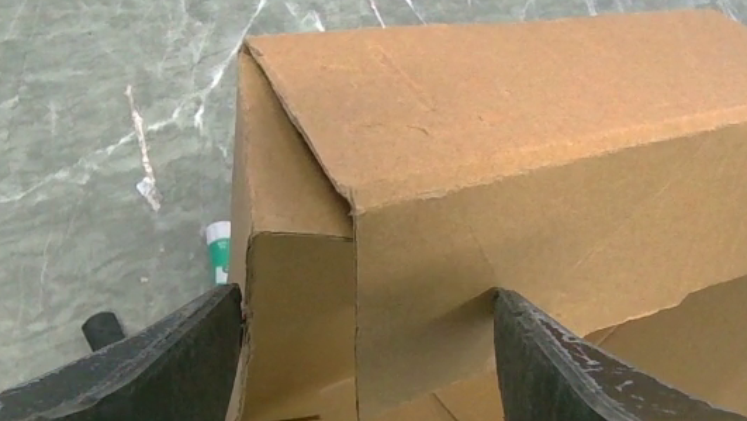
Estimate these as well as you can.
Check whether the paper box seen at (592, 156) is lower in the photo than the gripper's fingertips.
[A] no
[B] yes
A

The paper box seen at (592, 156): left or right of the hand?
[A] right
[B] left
A

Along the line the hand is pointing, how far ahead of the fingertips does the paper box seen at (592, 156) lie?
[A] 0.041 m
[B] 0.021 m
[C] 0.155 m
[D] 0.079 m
B

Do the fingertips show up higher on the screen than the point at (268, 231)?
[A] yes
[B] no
B

